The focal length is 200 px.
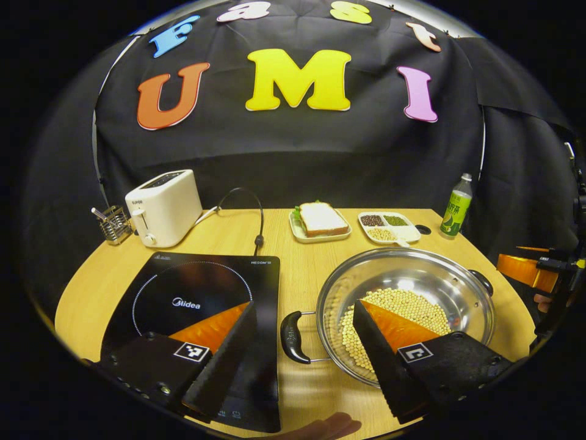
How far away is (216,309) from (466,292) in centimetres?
37.4

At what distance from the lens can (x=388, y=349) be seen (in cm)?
6.9

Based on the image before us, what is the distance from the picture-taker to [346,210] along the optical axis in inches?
22.11

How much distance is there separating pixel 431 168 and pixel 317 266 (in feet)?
2.01

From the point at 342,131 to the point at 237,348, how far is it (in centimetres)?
65.2

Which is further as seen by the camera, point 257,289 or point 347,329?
point 257,289

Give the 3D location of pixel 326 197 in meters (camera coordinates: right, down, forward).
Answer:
(0.116, -0.088, 0.663)

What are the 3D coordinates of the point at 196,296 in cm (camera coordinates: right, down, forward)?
(-13.8, 12.0, 23.0)

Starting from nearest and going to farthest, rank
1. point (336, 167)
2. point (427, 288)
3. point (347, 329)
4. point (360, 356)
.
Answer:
point (360, 356), point (347, 329), point (427, 288), point (336, 167)

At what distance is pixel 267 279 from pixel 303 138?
0.49 m

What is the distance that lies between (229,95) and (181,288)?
2.047ft

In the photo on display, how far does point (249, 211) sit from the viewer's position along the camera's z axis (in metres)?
0.58

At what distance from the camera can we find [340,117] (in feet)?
1.76

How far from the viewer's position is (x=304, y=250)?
39.7cm

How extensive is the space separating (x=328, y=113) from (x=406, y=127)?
0.915ft

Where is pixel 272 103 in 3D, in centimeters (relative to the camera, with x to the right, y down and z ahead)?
(-7.4, -41.6, 51.3)

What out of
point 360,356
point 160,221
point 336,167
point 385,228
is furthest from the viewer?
point 336,167

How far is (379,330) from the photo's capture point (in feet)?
0.30

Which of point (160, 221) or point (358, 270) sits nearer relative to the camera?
point (358, 270)

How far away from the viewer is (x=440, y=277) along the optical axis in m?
0.24

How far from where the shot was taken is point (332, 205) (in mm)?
677

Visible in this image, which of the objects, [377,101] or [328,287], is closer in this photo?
[328,287]

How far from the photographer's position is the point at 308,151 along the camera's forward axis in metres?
0.58
